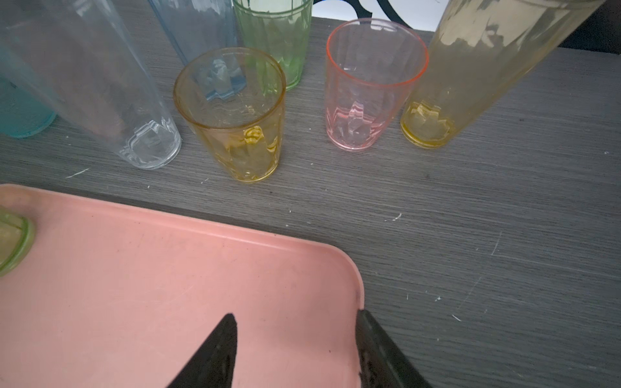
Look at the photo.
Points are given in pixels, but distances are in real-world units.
the spot at (526, 304) / the spot at (187, 201) distance: 32.2 centimetres
direct distance the spot at (536, 183)–the spot at (79, 159): 50.5 centimetres
excess range of the spot at (355, 12) relative to the spot at (484, 49): 22.2 centimetres
the spot at (103, 184) to the spot at (355, 12) dist: 44.7 centimetres
range to the spot at (103, 184): 23.3 centimetres
the spot at (79, 159) vs the spot at (526, 304) nearer: the spot at (526, 304)
